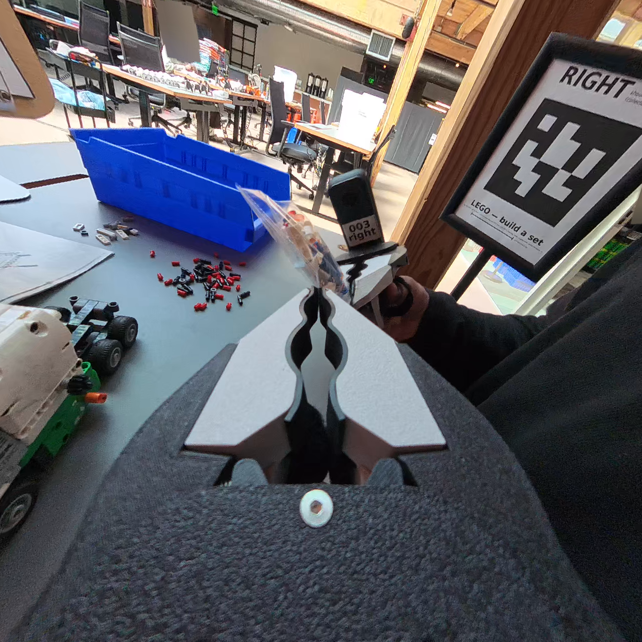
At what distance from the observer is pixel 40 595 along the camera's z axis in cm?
14.1

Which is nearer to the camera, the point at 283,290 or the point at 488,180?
the point at 283,290

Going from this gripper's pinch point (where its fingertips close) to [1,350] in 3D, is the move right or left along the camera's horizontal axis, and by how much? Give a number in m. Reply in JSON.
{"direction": "left", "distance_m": 0.161}

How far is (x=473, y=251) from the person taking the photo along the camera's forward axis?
10.749 feet

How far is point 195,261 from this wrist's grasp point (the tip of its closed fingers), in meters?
0.322

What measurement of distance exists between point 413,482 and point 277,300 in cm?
35.0

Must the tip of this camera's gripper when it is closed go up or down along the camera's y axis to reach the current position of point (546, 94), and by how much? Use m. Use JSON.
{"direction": "up", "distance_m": 0.360}

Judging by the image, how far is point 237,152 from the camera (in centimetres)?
422.3

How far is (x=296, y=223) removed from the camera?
15.2 centimetres

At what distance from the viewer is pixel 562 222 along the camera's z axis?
0.468 meters

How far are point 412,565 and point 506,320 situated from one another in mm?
440

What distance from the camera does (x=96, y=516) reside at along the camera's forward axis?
5.2 cm

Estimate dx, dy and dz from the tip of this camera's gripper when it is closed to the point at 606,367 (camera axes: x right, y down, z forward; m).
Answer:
(0.208, 0.048, 0.043)

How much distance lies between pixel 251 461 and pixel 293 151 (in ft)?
11.254

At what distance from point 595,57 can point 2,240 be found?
844mm

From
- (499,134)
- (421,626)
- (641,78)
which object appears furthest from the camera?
(499,134)

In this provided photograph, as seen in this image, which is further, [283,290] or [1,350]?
[283,290]

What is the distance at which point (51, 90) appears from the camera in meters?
0.384

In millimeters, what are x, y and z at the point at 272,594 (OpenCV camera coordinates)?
(-7, 41, 40)

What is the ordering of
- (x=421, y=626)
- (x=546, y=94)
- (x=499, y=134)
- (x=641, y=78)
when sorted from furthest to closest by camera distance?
1. (x=499, y=134)
2. (x=546, y=94)
3. (x=641, y=78)
4. (x=421, y=626)

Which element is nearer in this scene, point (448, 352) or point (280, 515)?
point (280, 515)

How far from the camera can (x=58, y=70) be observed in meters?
3.780

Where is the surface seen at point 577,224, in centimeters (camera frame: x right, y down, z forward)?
(43.1, -16.2, 45.3)

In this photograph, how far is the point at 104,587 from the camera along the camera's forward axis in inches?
1.61

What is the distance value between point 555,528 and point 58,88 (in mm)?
3506

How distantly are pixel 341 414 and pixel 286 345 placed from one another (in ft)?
0.111

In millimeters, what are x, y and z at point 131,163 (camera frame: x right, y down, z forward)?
(-283, -236, 403)
